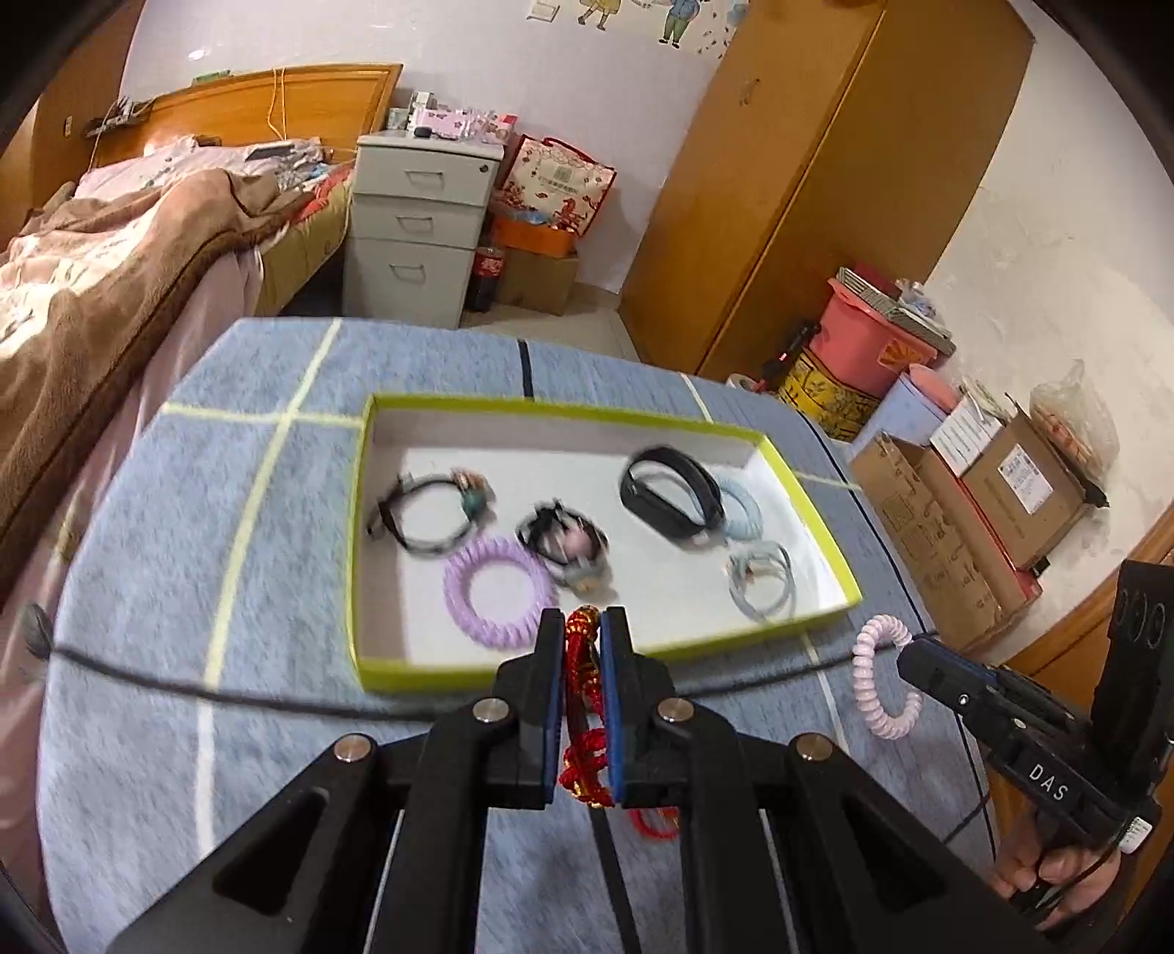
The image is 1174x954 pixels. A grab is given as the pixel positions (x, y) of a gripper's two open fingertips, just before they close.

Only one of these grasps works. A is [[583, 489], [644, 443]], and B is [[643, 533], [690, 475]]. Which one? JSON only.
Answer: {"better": "B", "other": "slips"}

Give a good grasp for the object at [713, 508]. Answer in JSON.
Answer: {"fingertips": [[616, 458], [723, 546]]}

